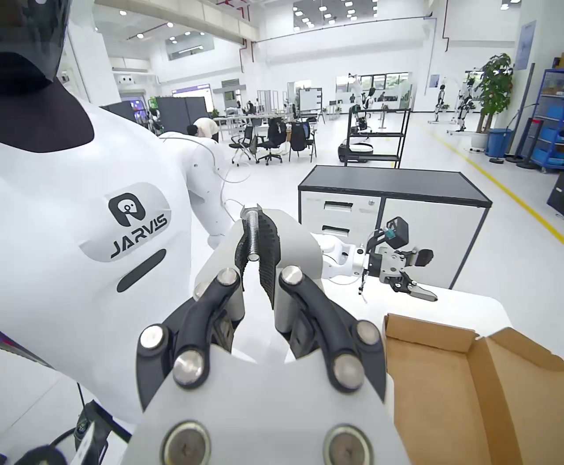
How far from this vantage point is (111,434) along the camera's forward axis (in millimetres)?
645

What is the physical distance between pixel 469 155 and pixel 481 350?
518.0 centimetres

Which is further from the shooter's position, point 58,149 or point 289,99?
point 289,99

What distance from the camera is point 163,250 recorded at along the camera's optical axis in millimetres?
274

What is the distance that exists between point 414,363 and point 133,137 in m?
0.728

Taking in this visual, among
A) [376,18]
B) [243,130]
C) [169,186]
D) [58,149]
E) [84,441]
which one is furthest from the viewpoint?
[376,18]

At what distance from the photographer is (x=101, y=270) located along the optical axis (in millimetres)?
206

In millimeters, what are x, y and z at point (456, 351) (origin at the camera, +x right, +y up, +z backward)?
(469, -323, -497)

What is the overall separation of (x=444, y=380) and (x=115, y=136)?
0.773m

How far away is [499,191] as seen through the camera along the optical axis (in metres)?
2.672

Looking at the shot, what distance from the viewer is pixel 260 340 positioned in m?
0.630

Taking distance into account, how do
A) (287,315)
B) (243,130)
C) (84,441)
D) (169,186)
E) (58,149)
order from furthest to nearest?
(243,130)
(84,441)
(169,186)
(58,149)
(287,315)

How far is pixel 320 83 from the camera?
6.046 metres

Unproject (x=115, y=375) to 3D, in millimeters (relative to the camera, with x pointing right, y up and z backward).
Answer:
(-209, -202, -269)

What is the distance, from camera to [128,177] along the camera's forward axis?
0.232m

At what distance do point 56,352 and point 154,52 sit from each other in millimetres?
7759

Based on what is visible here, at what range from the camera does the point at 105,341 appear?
238 mm

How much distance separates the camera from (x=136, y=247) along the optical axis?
9.26 inches

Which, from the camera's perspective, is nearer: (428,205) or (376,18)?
(428,205)

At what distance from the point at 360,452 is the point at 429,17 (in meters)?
7.579

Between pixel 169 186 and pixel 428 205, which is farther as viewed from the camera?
pixel 428 205

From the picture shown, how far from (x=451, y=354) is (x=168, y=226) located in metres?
0.710

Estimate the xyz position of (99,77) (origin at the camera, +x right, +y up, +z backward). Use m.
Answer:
(-3.216, 2.738, -3.724)
